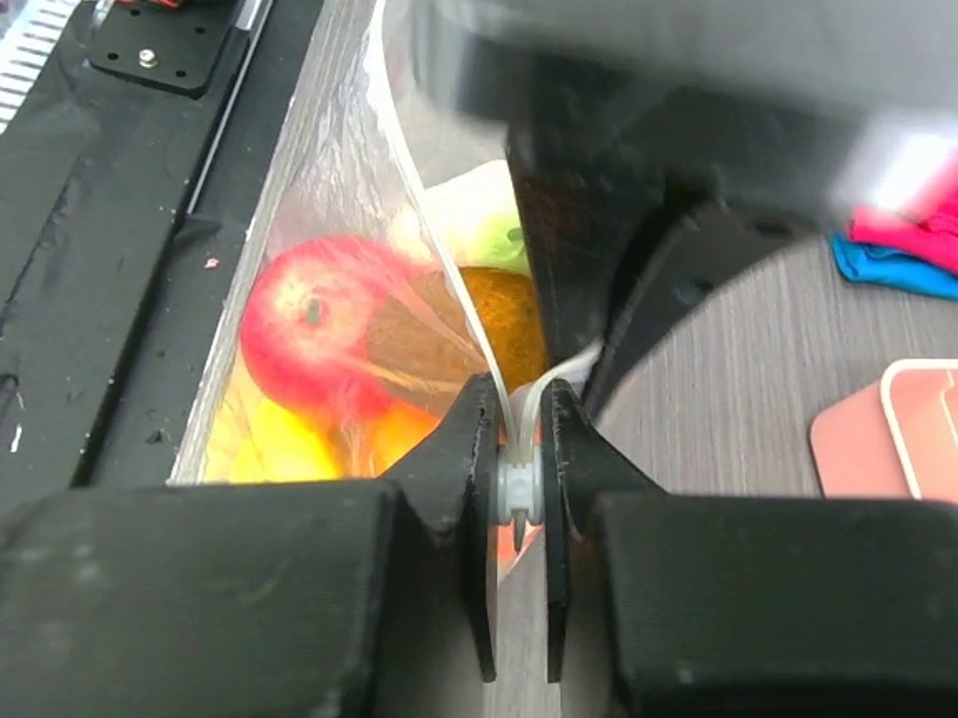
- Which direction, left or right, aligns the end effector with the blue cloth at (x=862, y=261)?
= right
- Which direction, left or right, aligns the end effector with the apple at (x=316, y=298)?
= left
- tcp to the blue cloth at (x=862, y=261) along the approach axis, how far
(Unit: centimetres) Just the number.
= 27
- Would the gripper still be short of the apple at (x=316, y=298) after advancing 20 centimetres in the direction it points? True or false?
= False
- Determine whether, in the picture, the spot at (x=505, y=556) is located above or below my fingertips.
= Below
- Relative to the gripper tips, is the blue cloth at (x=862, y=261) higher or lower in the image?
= Higher
